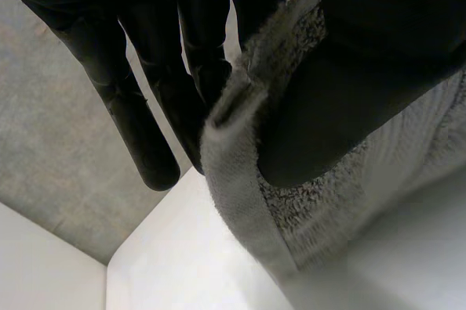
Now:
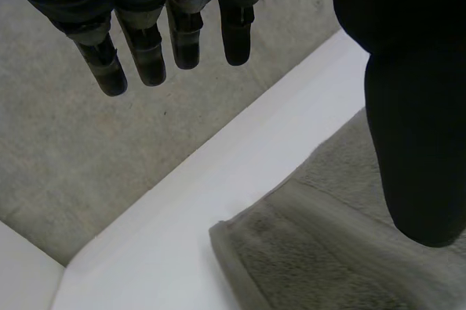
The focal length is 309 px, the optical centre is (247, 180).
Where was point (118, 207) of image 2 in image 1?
[143, 211]
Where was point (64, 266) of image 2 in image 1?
[106, 265]
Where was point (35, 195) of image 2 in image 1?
[74, 208]
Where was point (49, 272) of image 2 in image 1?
[96, 270]
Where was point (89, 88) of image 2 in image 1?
[108, 113]
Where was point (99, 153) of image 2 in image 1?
[122, 166]
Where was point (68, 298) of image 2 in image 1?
[119, 286]
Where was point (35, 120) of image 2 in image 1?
[68, 146]
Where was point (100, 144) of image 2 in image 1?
[123, 159]
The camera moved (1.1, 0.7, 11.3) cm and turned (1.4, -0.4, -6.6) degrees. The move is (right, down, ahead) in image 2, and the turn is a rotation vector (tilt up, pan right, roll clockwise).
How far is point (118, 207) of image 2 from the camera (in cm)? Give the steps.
Match in image 1: (143, 211)
Lens distortion: small
Without the rotation = (143, 211) rotated by (-1.4, 0.4, 6.6) degrees = (142, 206)
Shift in x = 142 − 118 = 24 px
Pixels from centre = 142 − 247 = -105 px
Depth = (focal length × move right − pixels from centre × move ahead) ÷ shift = (309 × 1.1 − (-105) × 11.3) ÷ 24 = (339.9 − (-1186.5)) ÷ 24 = 1526.4 ÷ 24 = 63.6 cm
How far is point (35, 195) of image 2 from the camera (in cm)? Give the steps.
Match in image 1: (74, 208)
Lens distortion: small
Without the rotation = (74, 208) rotated by (-1.4, 0.4, 6.6) degrees = (74, 196)
Shift in x = 74 − 35 = 39 px
Pixels from centre = 74 − 247 = -173 px
Depth = (focal length × move right − pixels from centre × move ahead) ÷ shift = (309 × 1.1 − (-173) × 11.3) ÷ 39 = (339.9 − (-1954.9)) ÷ 39 = 2294.8 ÷ 39 = 58.8 cm
